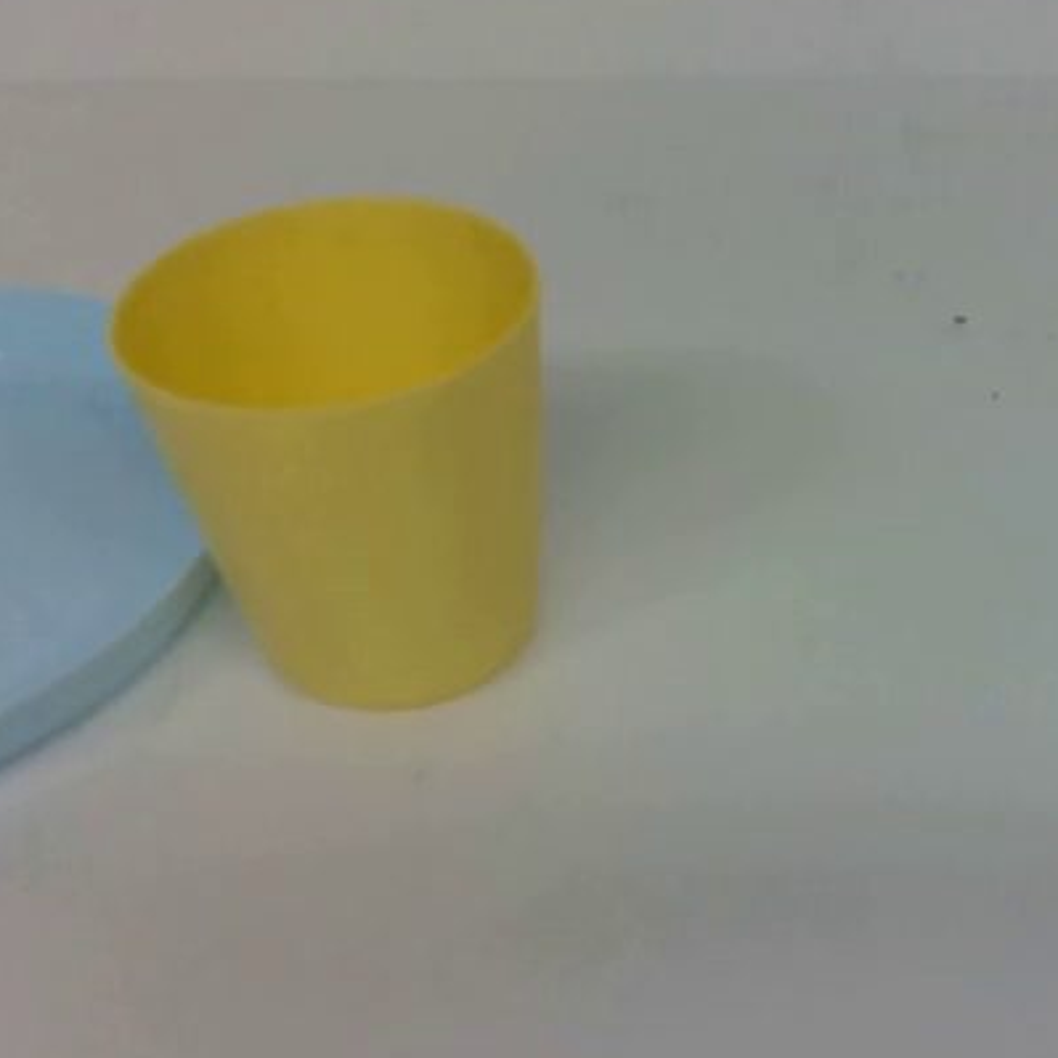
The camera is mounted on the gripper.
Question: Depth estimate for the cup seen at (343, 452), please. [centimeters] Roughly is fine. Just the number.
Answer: 27

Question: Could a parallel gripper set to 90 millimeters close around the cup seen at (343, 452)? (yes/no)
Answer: Yes

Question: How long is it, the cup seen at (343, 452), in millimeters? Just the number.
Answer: 101

